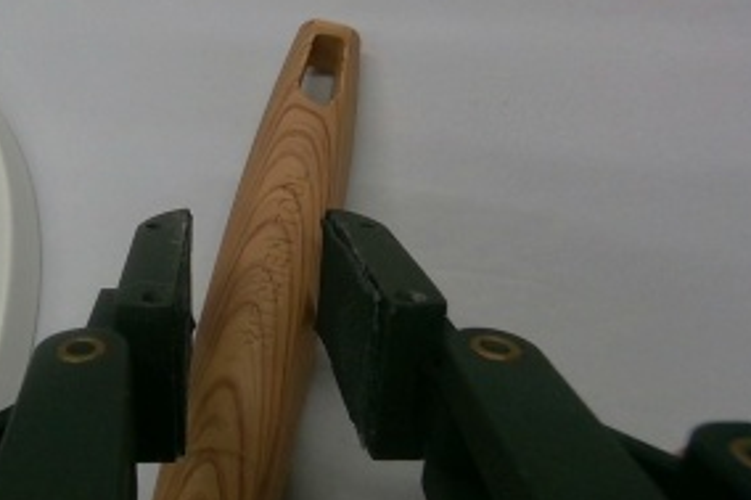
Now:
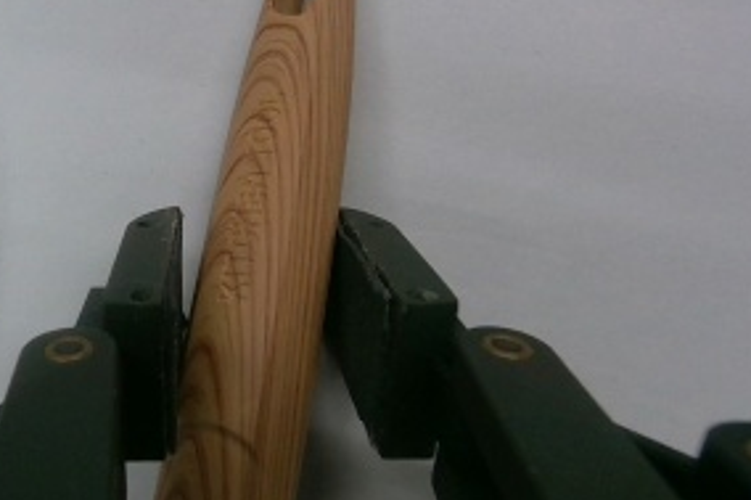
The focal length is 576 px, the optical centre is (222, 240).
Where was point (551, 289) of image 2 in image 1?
[532, 306]
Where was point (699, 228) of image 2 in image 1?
[678, 238]
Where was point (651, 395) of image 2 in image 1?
[640, 402]
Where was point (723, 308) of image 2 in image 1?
[709, 312]
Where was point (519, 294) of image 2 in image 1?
[501, 313]
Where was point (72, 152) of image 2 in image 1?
[109, 220]
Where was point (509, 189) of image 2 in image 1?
[486, 217]
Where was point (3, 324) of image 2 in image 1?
hidden
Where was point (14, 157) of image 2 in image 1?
[64, 228]
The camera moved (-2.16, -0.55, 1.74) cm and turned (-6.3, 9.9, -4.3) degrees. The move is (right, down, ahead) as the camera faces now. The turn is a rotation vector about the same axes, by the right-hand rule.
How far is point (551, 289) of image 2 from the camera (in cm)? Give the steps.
In image 1: (532, 306)
Lens distortion: small
With the camera's turn undone = (532, 306) rotated by (6.3, -9.9, 4.3) degrees = (409, 258)
Parallax in x = 409 - 551 = -142 px
Pixels from centre = 409 - 222 = 187 px
Depth = (focal length * move right - pixels from centre * move ahead) / parallax = (576 * (-2.16) - 187 * 1.74) / (-142) = (-1244.16 - 325.38) / (-142) = -1569.54 / (-142) = 11.1 cm
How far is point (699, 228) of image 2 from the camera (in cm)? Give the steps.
In image 1: (678, 238)
Lens distortion: small
With the camera's turn undone = (678, 238) rotated by (6.3, -9.9, 4.3) degrees = (537, 205)
Parallax in x = 537 - 699 = -162 px
Pixels from centre = 537 - 222 = 315 px
Depth = (focal length * move right - pixels from centre * move ahead) / parallax = (576 * (-2.16) - 315 * 1.74) / (-162) = (-1244.16 - 548.1) / (-162) = -1792.26 / (-162) = 11.1 cm
